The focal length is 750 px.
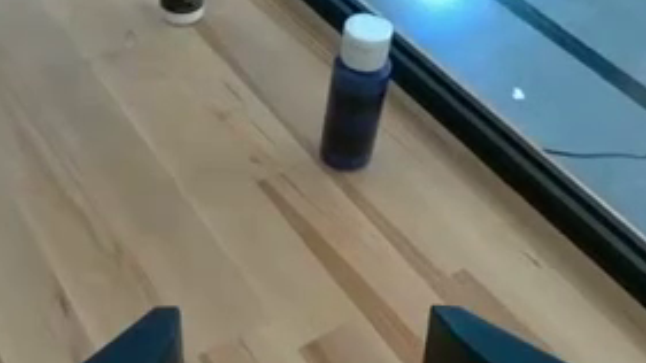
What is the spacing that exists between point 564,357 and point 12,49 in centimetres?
42.3

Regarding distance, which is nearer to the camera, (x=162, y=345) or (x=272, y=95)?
(x=162, y=345)

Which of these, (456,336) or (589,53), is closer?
(456,336)

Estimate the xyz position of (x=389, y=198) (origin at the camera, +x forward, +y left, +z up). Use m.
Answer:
(0.469, -0.040, -0.011)

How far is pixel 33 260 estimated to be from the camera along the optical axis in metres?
0.41

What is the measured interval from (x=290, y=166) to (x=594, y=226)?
185 mm

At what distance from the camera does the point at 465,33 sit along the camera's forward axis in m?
2.11

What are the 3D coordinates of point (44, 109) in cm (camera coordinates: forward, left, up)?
(49.0, 19.0, 4.9)

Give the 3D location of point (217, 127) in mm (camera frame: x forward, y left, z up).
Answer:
(496, 72, 36)

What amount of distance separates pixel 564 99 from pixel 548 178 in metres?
1.55

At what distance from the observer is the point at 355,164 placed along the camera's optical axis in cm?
47.9

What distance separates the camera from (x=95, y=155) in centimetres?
46.7

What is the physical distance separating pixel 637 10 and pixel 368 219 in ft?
6.83

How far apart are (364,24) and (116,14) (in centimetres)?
24.2

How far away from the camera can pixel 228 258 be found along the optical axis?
1.388 ft

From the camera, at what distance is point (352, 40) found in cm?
42.0

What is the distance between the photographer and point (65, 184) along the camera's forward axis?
447 millimetres

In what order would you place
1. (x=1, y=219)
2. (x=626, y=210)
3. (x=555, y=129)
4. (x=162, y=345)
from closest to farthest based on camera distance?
(x=162, y=345)
(x=1, y=219)
(x=626, y=210)
(x=555, y=129)

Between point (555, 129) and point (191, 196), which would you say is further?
point (555, 129)

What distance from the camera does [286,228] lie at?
44.3 centimetres

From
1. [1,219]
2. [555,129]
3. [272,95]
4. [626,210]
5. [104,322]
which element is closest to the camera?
[104,322]

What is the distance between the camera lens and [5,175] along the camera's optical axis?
44.5 centimetres

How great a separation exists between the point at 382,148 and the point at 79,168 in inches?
7.79
